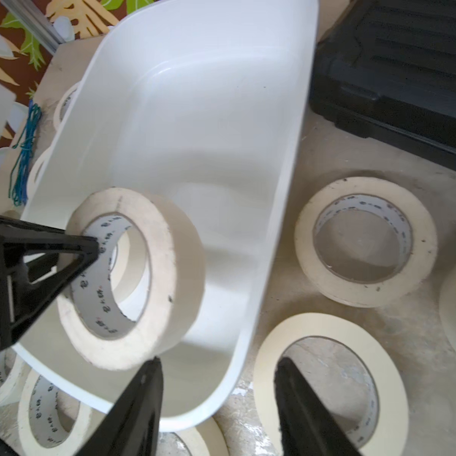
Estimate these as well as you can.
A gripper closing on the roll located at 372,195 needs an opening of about 12 centimetres.
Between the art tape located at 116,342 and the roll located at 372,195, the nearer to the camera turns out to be the art tape.
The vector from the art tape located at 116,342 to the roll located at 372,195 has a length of 25 centimetres.
